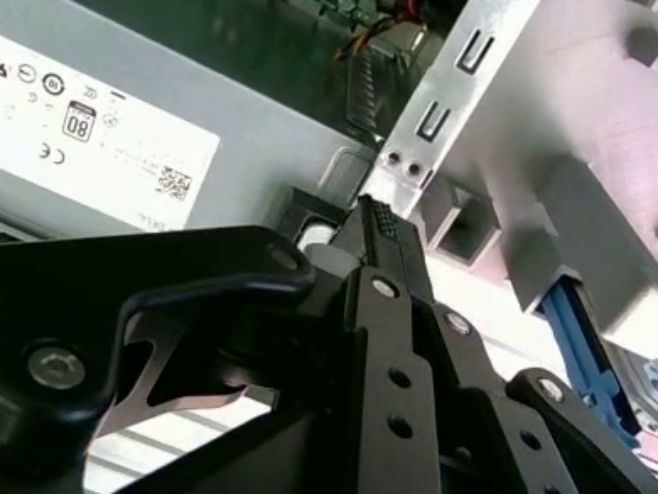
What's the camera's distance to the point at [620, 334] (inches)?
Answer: Roughly 10.1in.
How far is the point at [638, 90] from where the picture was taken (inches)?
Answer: Roughly 13.8in.
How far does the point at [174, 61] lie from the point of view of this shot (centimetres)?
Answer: Roughly 20.1cm.
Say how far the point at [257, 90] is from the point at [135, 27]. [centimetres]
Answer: Roughly 3.9cm.
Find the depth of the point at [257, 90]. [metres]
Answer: Roughly 0.205m.
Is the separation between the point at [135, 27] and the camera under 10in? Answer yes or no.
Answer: Yes.
